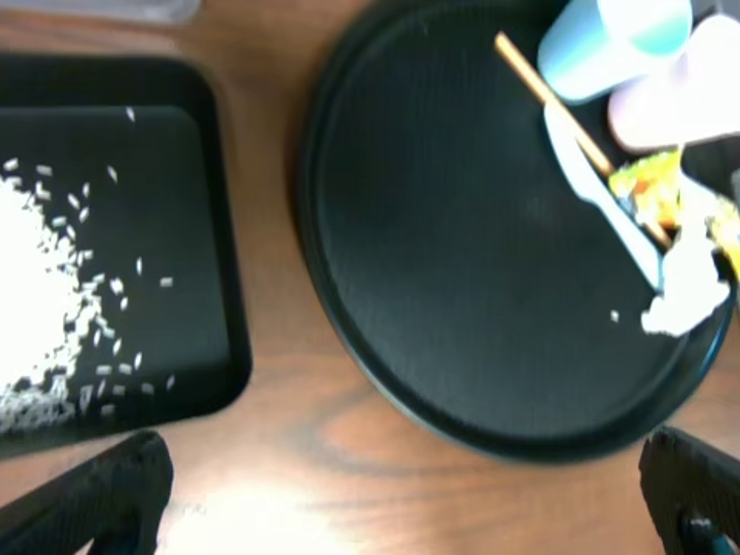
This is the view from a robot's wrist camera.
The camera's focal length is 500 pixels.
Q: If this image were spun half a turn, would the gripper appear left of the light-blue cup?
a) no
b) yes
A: a)
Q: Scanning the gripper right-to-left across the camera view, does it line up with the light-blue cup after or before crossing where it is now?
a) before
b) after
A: a)
